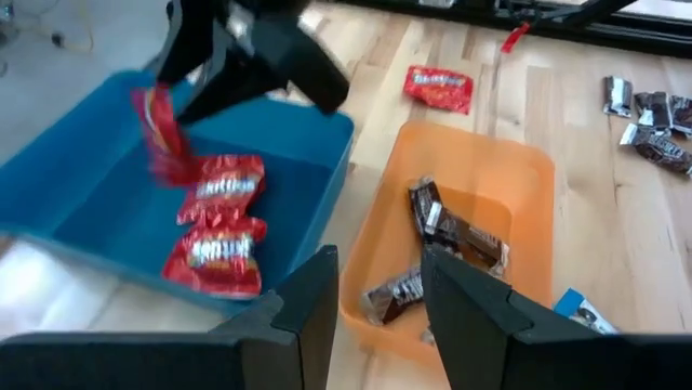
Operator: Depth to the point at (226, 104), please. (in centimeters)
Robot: 24.0 cm
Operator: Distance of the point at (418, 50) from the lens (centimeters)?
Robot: 49.0 cm
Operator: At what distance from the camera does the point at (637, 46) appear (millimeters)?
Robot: 486 mm
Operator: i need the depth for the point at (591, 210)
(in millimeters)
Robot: 330 mm
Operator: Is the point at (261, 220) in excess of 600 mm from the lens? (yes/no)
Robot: No
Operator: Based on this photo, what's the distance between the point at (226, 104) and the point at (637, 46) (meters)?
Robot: 0.567 m
